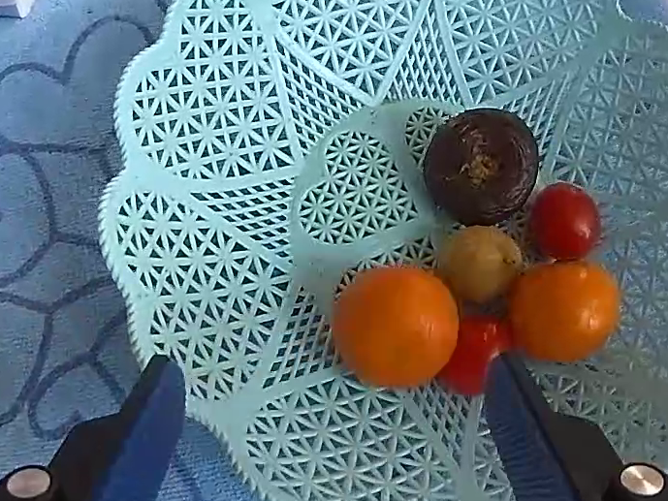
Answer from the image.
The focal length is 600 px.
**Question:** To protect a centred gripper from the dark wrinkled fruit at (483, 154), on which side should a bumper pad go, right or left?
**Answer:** right

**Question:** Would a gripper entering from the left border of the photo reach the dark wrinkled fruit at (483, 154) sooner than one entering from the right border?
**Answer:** no

